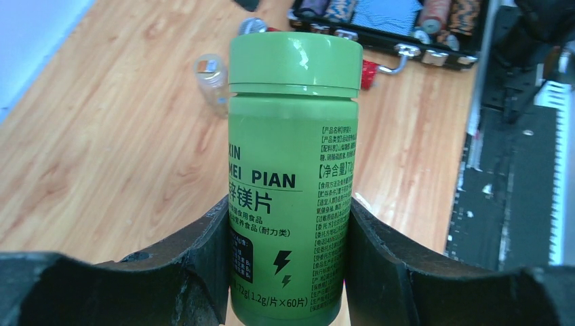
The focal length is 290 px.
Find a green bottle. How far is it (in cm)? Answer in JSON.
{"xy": [293, 136], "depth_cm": 9.1}
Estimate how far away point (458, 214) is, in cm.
38.1
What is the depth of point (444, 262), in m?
0.071
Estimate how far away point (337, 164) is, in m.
0.099
